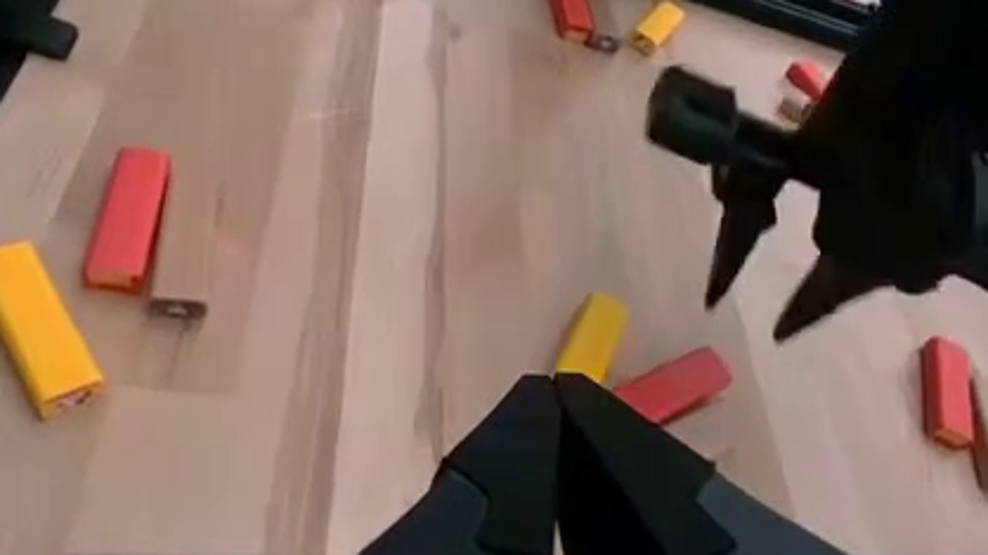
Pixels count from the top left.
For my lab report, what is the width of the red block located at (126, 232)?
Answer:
0.025 meters
